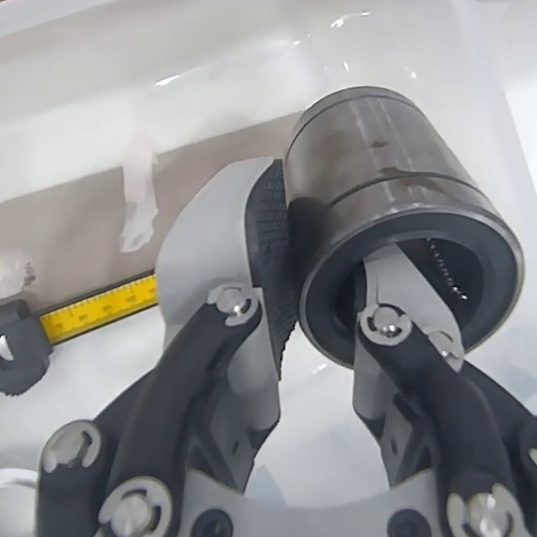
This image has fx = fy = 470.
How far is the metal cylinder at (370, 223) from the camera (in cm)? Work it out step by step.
Real size ≈ 5.0 cm
Opposite edges: (290, 233), (493, 210)
Size in pixels = √((493 − 290)² + (233 − 210)²) = 204 px
Depth = focal length × real size ÷ size in pixels = 470 × 5.0 ÷ 204 = 11.5 cm
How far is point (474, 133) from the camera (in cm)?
17.6
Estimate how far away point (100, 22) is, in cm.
13.1
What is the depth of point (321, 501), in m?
0.25
